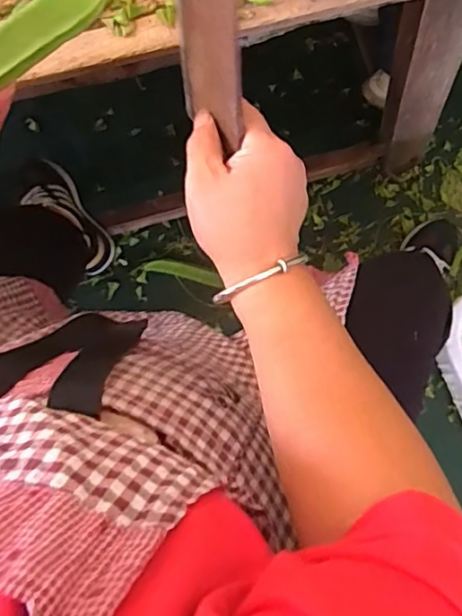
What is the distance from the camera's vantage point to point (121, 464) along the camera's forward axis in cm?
27.4

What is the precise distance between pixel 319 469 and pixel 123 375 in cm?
14.8

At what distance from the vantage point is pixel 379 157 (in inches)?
40.55

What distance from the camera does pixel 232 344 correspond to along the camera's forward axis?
556 mm

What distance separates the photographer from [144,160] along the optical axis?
1.19 m

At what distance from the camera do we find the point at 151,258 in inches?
45.73

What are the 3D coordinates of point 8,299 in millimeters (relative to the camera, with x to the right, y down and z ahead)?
(-236, -25, 668)

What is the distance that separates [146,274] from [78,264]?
0.16 meters

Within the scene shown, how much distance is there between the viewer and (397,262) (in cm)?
62.4

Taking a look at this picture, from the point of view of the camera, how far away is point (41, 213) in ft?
3.19

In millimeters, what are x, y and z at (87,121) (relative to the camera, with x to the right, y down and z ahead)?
(-317, -427, 1222)

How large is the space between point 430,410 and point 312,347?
810mm

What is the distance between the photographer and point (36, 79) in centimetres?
46.6

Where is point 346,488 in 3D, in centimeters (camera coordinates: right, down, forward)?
(6.2, 8.3, 31.1)

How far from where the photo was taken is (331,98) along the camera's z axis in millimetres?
1140
